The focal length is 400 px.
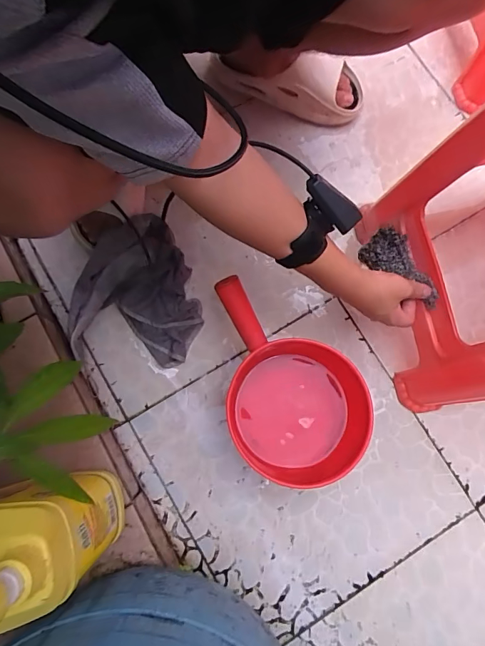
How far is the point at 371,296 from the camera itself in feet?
1.654

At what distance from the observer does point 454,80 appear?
0.768m

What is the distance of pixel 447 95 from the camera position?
2.475 ft

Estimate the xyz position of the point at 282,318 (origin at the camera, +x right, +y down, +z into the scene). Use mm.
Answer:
(67, -8, 680)

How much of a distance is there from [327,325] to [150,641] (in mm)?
481

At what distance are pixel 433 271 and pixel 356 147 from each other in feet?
1.075

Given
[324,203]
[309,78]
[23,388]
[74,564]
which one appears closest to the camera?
[74,564]

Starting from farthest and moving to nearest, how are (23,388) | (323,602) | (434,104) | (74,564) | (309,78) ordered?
(434,104)
(309,78)
(323,602)
(23,388)
(74,564)

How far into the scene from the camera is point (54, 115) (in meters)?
0.194

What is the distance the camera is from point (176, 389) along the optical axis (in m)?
0.649

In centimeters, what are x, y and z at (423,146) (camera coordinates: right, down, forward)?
(32.5, -31.7, 72.8)

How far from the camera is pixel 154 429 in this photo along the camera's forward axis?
0.638m

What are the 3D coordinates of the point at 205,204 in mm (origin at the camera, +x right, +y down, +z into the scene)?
(-37, -118, 404)

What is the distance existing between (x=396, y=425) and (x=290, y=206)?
1.352ft

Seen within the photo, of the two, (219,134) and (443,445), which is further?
(443,445)

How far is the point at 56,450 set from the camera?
50.9 cm

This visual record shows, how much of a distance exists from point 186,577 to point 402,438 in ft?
1.257

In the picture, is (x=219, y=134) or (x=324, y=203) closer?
(x=219, y=134)

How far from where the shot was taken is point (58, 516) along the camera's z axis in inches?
13.85

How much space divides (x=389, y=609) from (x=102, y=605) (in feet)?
1.426

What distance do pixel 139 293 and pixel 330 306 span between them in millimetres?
314

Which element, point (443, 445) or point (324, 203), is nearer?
point (324, 203)

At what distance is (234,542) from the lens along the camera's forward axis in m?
0.608
